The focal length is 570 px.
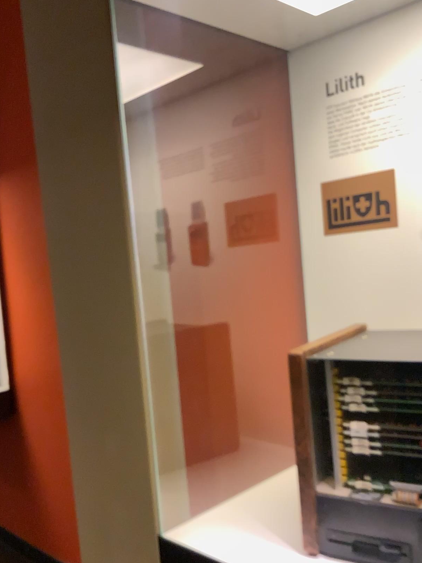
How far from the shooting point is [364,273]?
4.61 ft

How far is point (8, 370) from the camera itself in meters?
3.08

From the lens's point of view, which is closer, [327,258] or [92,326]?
[327,258]

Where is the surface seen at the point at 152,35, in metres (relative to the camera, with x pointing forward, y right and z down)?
(1.88, -0.19, -0.81)

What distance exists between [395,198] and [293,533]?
0.78m

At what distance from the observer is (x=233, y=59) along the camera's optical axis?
5.57ft

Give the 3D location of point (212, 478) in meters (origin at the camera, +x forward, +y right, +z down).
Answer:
(1.91, 0.01, 0.67)

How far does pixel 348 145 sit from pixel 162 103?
30.8 inches

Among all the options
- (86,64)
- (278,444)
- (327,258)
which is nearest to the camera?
(327,258)

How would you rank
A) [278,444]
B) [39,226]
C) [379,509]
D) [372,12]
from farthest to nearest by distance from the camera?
[39,226] > [278,444] > [372,12] > [379,509]

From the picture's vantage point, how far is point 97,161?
1987mm

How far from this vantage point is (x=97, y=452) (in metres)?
2.16

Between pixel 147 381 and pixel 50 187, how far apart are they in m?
1.04

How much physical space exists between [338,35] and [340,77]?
10cm

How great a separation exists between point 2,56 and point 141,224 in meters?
1.34

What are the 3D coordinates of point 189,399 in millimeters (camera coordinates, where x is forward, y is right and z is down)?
(1981, -77, 415)

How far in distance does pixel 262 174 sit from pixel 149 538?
4.23ft

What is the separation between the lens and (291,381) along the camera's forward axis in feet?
3.37

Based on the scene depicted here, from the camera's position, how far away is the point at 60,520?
2683mm

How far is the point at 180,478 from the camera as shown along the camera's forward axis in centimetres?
204

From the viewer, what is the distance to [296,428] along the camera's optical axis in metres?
1.02

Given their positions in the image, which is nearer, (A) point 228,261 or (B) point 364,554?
(B) point 364,554

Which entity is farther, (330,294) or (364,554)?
(330,294)
